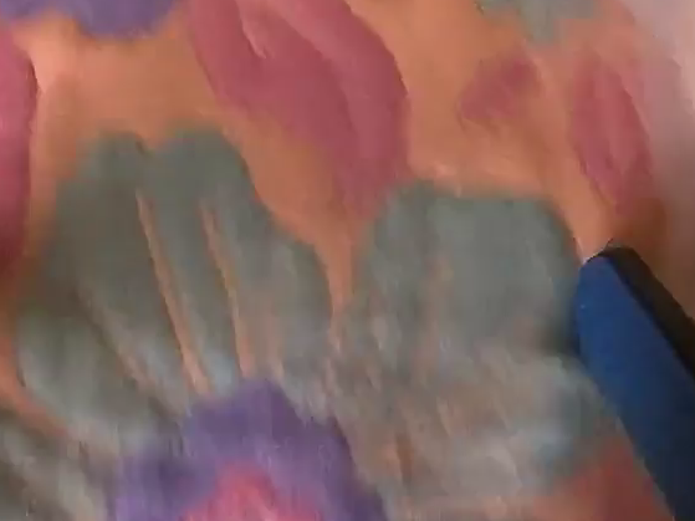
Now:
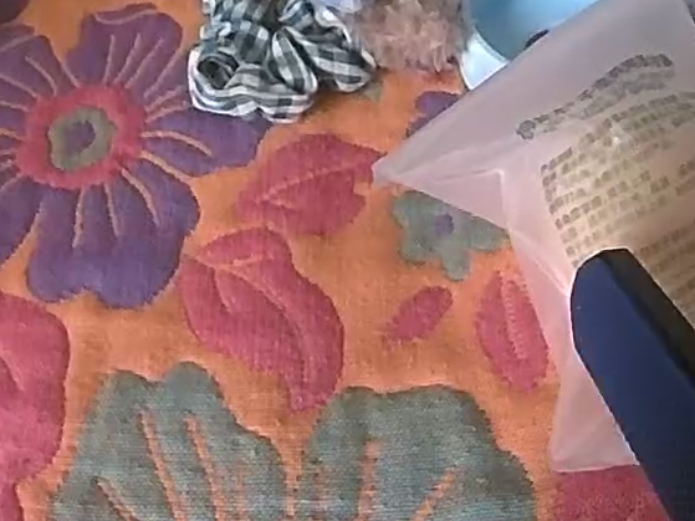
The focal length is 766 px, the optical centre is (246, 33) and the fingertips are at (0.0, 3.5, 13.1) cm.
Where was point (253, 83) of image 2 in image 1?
out of view
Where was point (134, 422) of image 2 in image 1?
[128, 208]
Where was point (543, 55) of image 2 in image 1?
out of view
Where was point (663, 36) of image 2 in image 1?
out of view
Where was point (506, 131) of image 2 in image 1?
out of view
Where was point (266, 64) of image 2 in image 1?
out of view
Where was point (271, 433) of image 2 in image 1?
[313, 234]
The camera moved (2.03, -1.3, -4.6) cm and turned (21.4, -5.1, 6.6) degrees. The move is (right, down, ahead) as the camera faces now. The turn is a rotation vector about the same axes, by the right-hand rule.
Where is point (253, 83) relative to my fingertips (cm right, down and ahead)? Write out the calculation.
Same point in image 1: out of view, so can't triangulate
Depth ≈ 19.6 cm
Right of the camera = (x - centre x) · depth / focal length = (253 - 246) · 19.6 / 766 = 0.2 cm
Down from the camera = (y - centre y) · depth / focal length = (83 - 33) · 19.6 / 766 = 1.3 cm
From the fingertips = (right, down, depth) - fingertips = (0.2, 1.3, 19.6) - (0.0, 3.5, 13.1) = (0.2, -2.2, 6.5) cm
Would the fingertips close on that exact spot? no
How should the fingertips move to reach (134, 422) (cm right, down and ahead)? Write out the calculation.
Same point in image 1: (128, 208)
Lens distortion: too large to triangulate
Depth ≈ 14.6 cm
Right of the camera ≈ -2.4 cm
Down from the camera ≈ 8.2 cm
From the fingertips = (right, down, depth) - fingertips = (-2.4, 8.2, 14.6) - (0.0, 3.5, 13.1) = (-2.4, 4.7, 1.5) cm
Would the fingertips close on that exact spot? no
